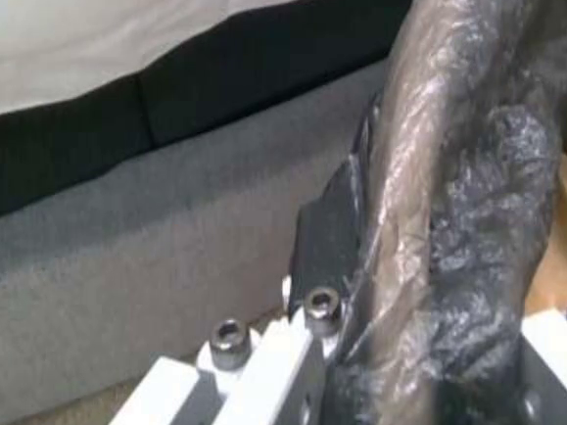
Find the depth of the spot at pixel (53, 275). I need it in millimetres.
319
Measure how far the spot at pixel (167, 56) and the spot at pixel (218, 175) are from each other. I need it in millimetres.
74
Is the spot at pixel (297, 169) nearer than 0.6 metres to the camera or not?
Yep.
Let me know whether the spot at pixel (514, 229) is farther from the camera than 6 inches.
Nope.
